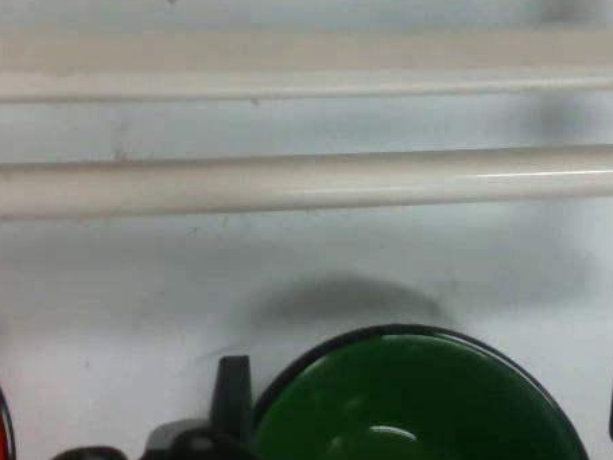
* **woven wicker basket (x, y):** no woven wicker basket in this image
* **depth to pixel (39, 260):** 39 centimetres
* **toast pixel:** not found
* **the handle located at (307, 180) observed depth:** 31 centimetres
